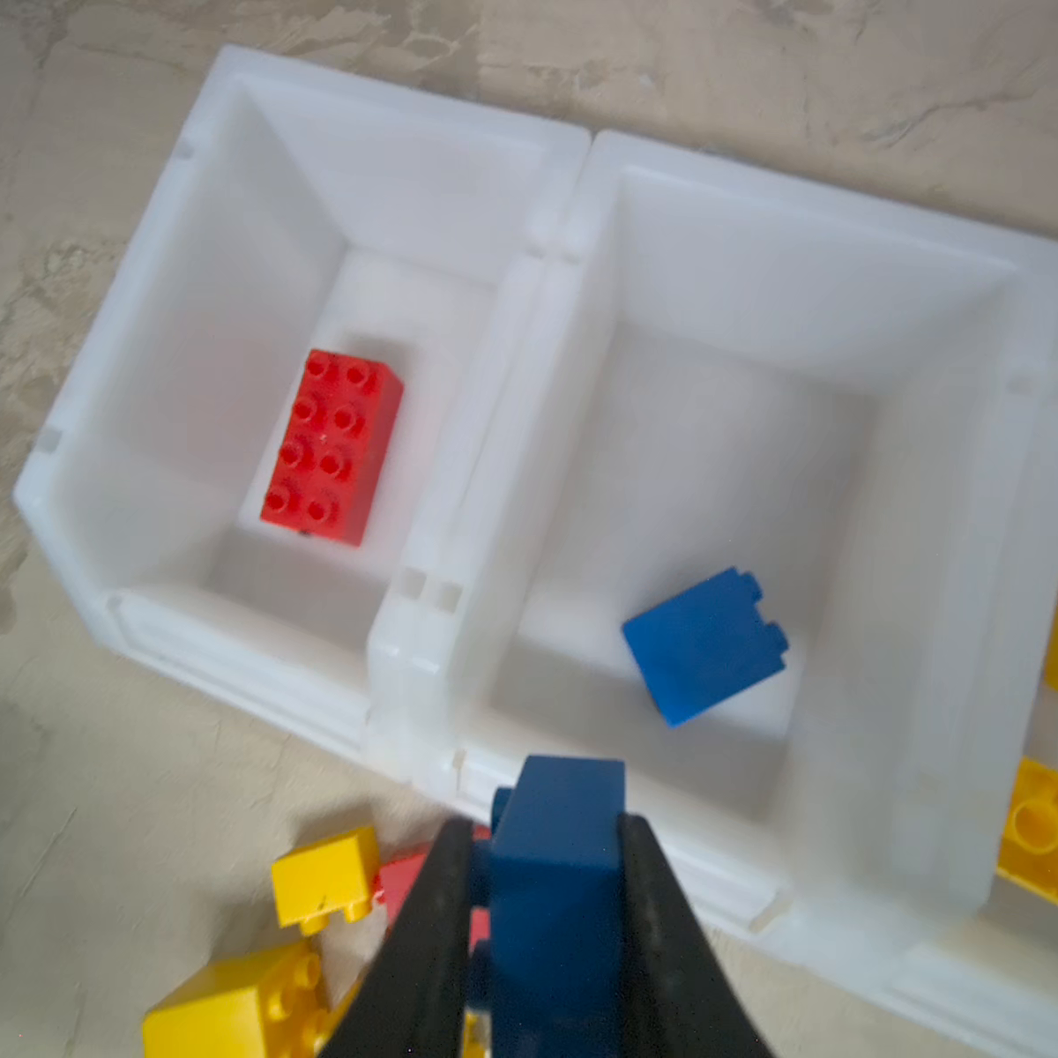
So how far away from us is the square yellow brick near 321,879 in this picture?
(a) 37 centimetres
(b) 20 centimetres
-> (b)
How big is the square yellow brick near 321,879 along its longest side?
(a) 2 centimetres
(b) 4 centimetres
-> (b)
